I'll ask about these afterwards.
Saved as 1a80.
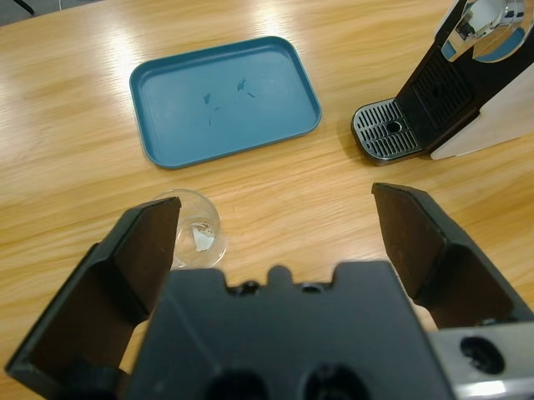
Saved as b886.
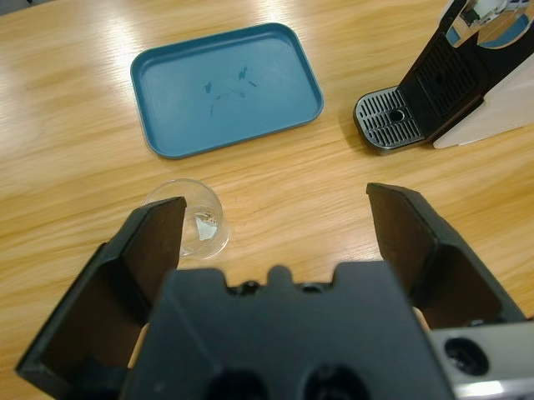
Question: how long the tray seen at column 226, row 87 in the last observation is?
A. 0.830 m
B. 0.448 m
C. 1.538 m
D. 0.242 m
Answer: D.

